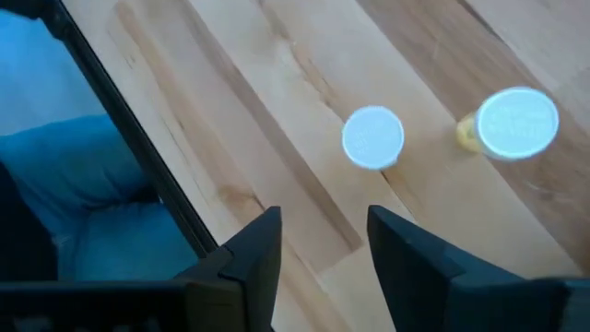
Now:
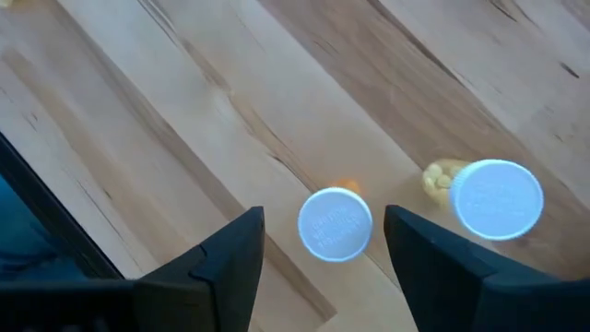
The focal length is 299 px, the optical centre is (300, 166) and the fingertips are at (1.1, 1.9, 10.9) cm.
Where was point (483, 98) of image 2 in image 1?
[525, 58]
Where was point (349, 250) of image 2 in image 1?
[383, 158]
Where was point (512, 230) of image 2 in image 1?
[526, 147]
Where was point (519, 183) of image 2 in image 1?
[537, 108]
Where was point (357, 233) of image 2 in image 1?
[391, 143]
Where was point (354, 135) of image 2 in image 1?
[397, 86]
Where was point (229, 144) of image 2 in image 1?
[286, 88]
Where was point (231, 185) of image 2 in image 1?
[285, 124]
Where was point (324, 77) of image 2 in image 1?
[377, 34]
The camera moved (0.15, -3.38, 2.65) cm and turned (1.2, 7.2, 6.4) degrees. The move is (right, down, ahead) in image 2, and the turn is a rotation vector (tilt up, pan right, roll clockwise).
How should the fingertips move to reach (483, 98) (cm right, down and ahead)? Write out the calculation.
In image 1: (525, 58)
Lens distortion: small
Corrected for the turn = (525, 58) rotated by (-1.2, -7.2, -6.4) degrees = (458, 53)
Disparity in y = 53 - 98 = -45 px
Pixels from centre = 53 - 166 = -113 px
Depth = (focal length × move down - pixels from centre × move ahead) / disparity = (299 × (-3.38) - (-113) × 2.65) / (-45) = (-1010.62 - (-299.45)) / (-45) = -711.17 / (-45) = 15.8 cm
Right of the camera ≈ 9.8 cm
Down from the camera ≈ -3.7 cm
Offset = (right, down, depth) - fingertips = (9.8, -3.7, 15.8) - (1.1, 1.9, 10.9) = (8.7, -5.6, 4.9) cm
Is that point where the fingertips would close? no
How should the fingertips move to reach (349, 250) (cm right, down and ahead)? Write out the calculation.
In image 1: (383, 158)
Lens distortion: small
Corrected for the turn = (383, 158) rotated by (-1.2, -7.2, -6.4) degrees = (343, 157)
Disparity in y = 157 - 250 = -93 px
Pixels from centre = 157 - 166 = -9 px
Depth = (focal length × move down - pixels from centre × move ahead) / disparity = (299 × (-3.38) - (-9) × 2.65) / (-93) = (-1010.62 - (-23.85)) / (-93) = -986.77 / (-93) = 10.6 cm
Right of the camera = (x - centre x) × depth / focal length = (349 - 300) × 10.6 / 299 = 1.7 cm
Down from the camera = (y - centre y) × depth / focal length = (250 - 166) × 10.6 / 299 = 3.0 cm
Offset = (right, down, depth) - fingertips = (1.7, 3.0, 10.6) - (1.1, 1.9, 10.9) = (0.6, 1.1, -0.3) cm
Is that point where the fingertips would close? yes
